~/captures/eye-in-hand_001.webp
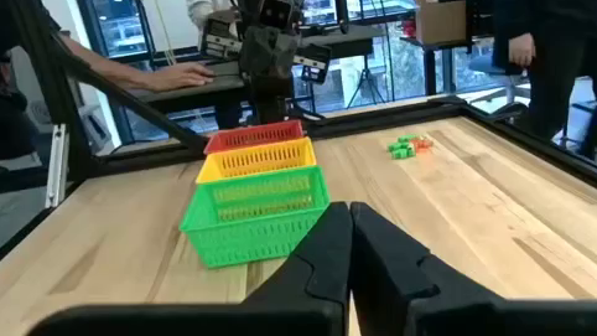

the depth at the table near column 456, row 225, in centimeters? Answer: 43.1 centimetres.
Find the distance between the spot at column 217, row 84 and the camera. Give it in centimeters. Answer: 116.0 centimetres.
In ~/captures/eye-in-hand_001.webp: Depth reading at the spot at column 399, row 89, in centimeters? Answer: 351.3 centimetres.
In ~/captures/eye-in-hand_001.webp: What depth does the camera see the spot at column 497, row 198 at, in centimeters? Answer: 46.8 centimetres.
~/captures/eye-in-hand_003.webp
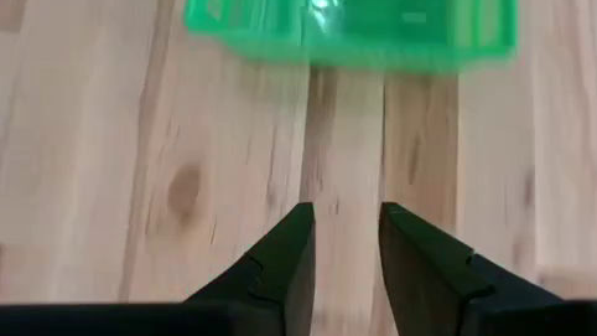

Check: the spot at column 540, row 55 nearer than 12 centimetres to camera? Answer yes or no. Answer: No.
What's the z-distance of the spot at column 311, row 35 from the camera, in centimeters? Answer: 23.5 centimetres.
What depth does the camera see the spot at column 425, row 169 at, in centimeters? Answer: 22.3 centimetres.
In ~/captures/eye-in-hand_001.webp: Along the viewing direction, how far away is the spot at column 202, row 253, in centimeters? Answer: 41.9 centimetres.
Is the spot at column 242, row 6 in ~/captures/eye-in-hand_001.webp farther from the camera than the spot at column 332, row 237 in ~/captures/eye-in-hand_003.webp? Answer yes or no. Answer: Yes.
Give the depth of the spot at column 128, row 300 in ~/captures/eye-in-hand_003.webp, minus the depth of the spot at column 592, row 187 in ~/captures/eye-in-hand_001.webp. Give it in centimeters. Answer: -23.1 centimetres.
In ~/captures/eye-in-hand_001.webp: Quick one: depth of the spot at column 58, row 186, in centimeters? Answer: 67.2 centimetres.
